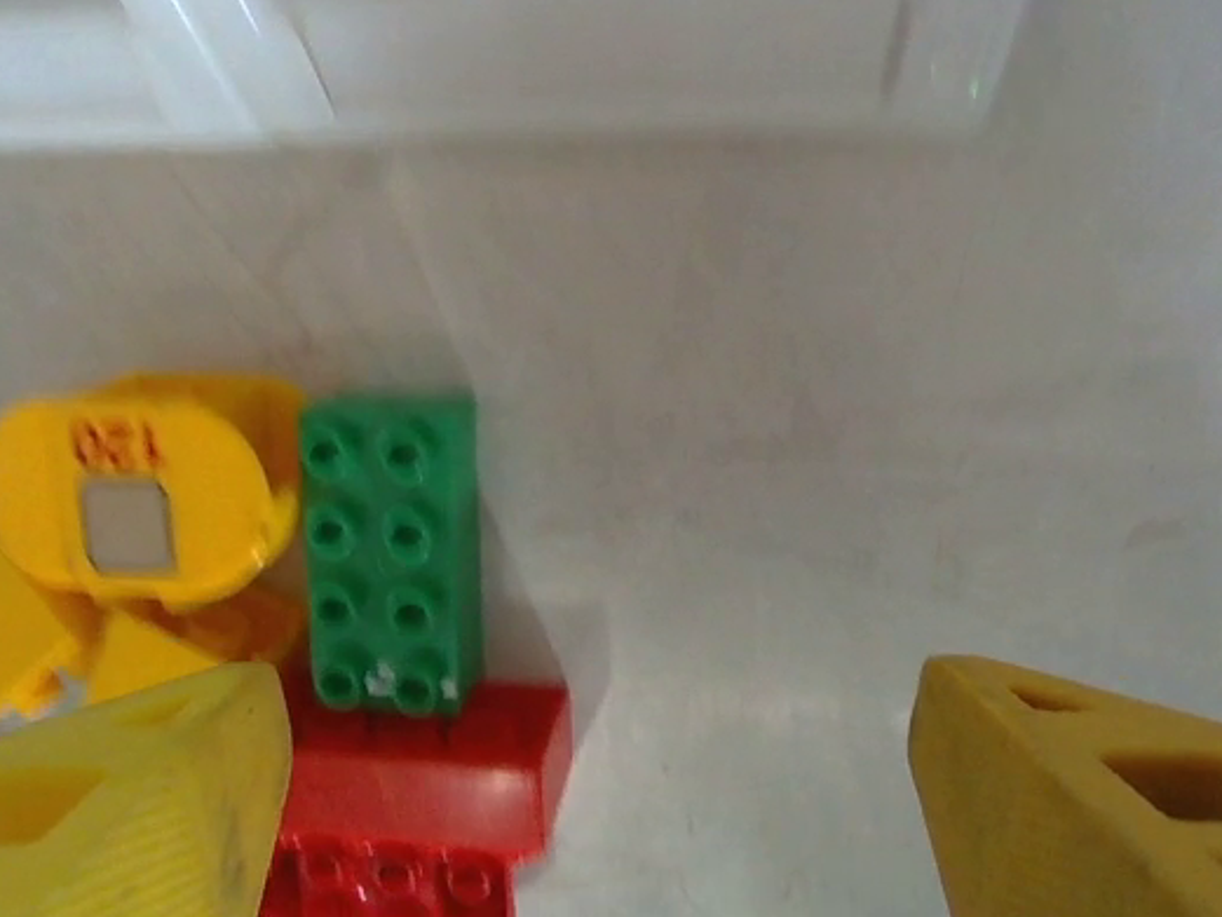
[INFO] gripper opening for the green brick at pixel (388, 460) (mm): 34
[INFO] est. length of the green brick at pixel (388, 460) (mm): 62
